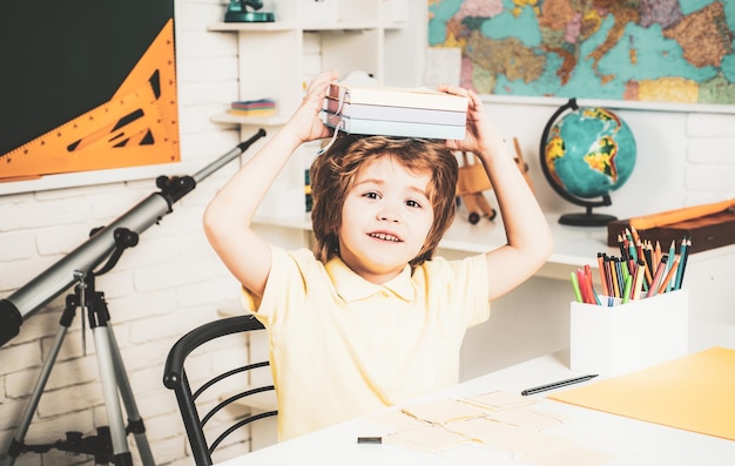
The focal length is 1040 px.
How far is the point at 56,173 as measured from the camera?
2617 mm

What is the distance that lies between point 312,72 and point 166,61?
573 millimetres

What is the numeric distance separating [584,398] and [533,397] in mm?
67

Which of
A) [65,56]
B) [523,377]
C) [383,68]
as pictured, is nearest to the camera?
[523,377]

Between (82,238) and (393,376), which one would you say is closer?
(393,376)

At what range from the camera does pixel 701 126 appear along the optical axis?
2629 millimetres

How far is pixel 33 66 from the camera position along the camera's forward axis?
253 centimetres

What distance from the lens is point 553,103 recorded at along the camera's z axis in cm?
290

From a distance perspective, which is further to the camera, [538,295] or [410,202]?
[538,295]

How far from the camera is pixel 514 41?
2971 mm

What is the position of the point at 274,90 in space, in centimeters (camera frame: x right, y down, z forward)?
(-27, -40, 297)

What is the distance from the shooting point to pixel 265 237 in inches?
122

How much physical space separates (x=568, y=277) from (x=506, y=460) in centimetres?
131

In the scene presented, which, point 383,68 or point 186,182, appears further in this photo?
point 383,68

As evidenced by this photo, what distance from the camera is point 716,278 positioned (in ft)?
7.79

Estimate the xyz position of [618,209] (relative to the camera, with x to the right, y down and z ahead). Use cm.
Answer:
(67, -6, 280)

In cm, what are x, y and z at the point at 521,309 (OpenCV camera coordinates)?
(39, 19, 264)

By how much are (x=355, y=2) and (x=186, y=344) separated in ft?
5.93

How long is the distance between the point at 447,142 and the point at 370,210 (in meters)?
0.18

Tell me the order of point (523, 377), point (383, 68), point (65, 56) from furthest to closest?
point (383, 68) → point (65, 56) → point (523, 377)

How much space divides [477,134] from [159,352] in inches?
62.0

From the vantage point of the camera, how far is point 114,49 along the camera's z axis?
8.84 ft

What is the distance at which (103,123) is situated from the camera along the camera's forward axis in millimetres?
2699
